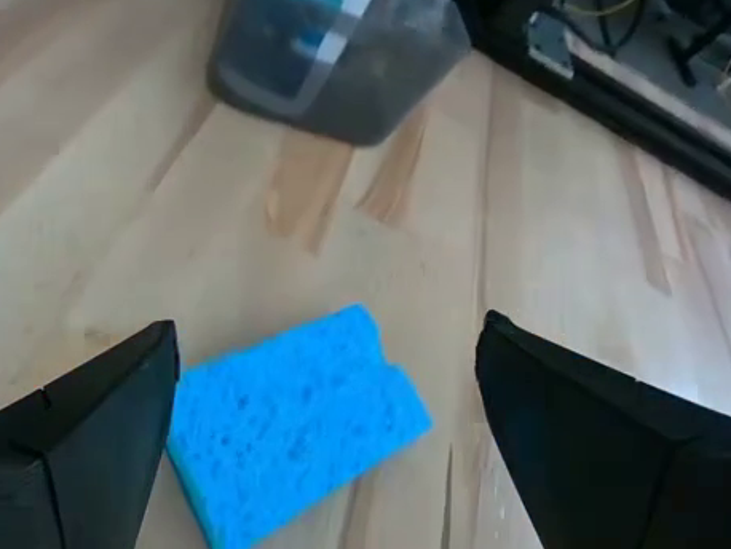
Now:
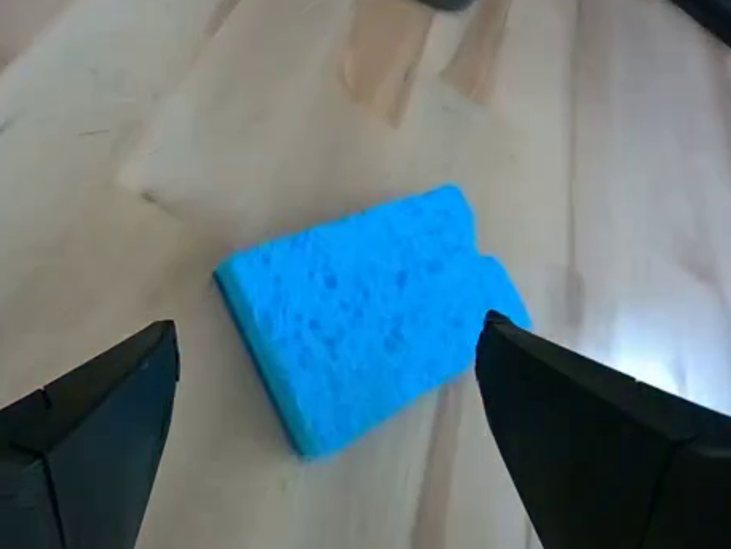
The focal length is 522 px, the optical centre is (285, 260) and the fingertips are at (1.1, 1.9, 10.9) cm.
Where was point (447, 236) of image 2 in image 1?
[353, 351]
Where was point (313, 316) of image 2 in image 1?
[225, 432]
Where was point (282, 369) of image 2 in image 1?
[195, 483]
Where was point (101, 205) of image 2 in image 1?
[50, 343]
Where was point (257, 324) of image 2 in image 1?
[175, 443]
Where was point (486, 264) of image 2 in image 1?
[389, 373]
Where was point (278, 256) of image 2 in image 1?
[196, 381]
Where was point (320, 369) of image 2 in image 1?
[230, 480]
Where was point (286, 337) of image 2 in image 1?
[199, 453]
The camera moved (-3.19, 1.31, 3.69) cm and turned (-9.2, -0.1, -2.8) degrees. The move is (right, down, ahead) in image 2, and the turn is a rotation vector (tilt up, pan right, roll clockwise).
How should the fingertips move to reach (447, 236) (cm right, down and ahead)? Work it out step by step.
In image 1: (353, 351)
Lens distortion: small
Corrected for the turn = (353, 351) rotated by (9.2, 0.1, 2.8) degrees = (350, 269)
Disparity in x = 350 - 447 = -97 px
Pixels from centre = 350 - 285 = 65 px
Depth = (focal length * move right - pixels from centre * move ahead) / disparity = (522 * (-3.19) - 65 * 3.69) / (-97) = (-1665.18 - 239.85) / (-97) = -1905.03 / (-97) = 19.6 cm
Right of the camera = (x - centre x) * depth / focal length = (447 - 285) * 19.6 / 522 = 6.1 cm
Down from the camera = (y - centre y) * depth / focal length = (236 - 260) * 19.6 / 522 = -0.9 cm
Offset = (right, down, depth) - fingertips = (6.1, -0.9, 19.6) - (1.1, 1.9, 10.9) = (5.0, -2.8, 8.7) cm
Between the fingers? no
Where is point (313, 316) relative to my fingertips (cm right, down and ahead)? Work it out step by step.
In image 1: (225, 432)
Lens distortion: small
Corrected for the turn = (225, 432) rotated by (9.2, 0.1, 2.8) degrees = (222, 340)
Disparity in x = 222 - 313 = -91 px
Pixels from centre = 222 - 285 = -63 px
Depth = (focal length * move right - pixels from centre * move ahead) / disparity = (522 * (-3.19) - (-63) * 3.69) / (-91) = (-1665.18 - (-232.47)) / (-91) = -1432.71 / (-91) = 15.7 cm
Right of the camera = (x - centre x) * depth / focal length = (313 - 285) * 15.7 / 522 = 0.8 cm
Down from the camera = (y - centre y) * depth / focal length = (316 - 260) * 15.7 / 522 = 1.7 cm
Offset = (right, down, depth) - fingertips = (0.8, 1.7, 15.7) - (1.1, 1.9, 10.9) = (-0.3, -0.2, 4.8) cm
Between the fingers? no
